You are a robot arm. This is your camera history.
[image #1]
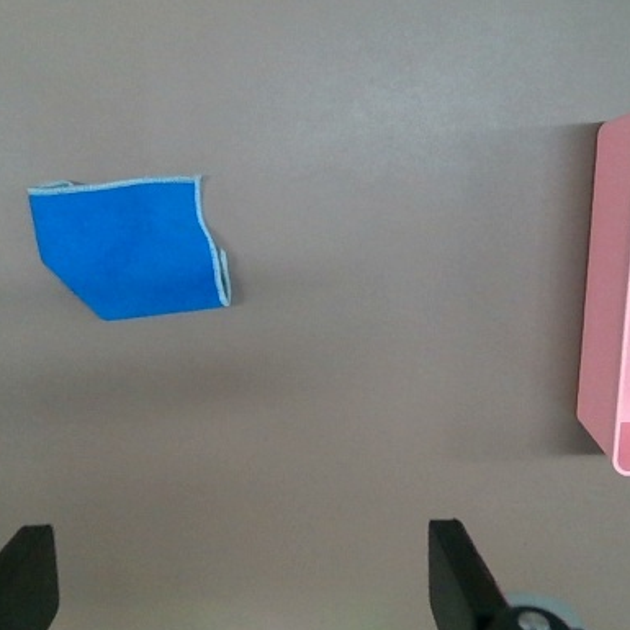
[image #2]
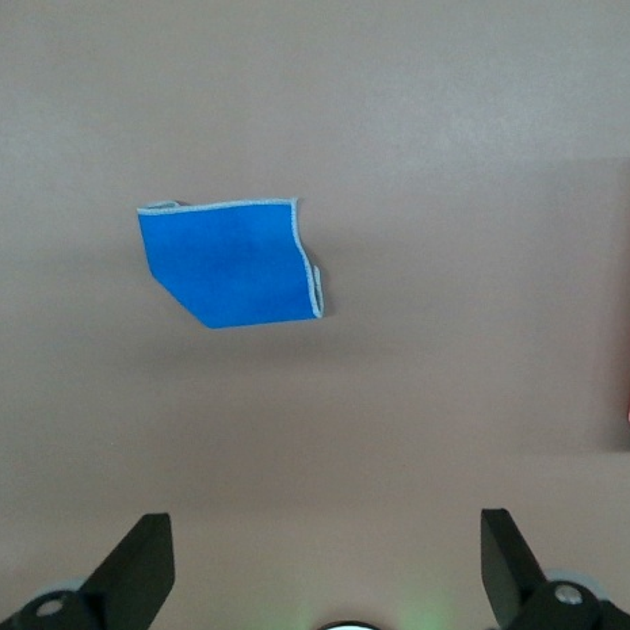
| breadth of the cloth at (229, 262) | 7 inches |
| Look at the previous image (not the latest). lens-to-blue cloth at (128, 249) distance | 24 inches |
